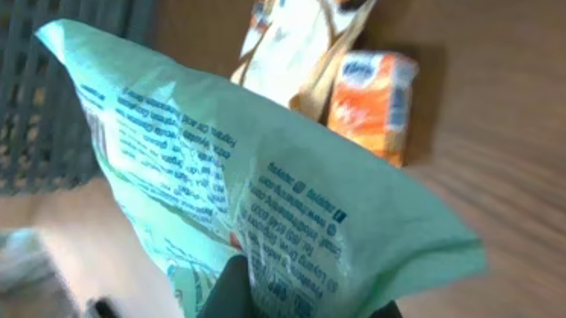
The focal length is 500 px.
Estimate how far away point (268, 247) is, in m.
0.077
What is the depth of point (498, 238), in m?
0.279
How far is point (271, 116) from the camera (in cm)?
8.8
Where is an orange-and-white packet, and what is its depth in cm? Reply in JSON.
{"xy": [370, 92], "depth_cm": 32.4}
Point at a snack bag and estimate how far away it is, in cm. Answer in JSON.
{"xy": [235, 175], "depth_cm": 8.5}
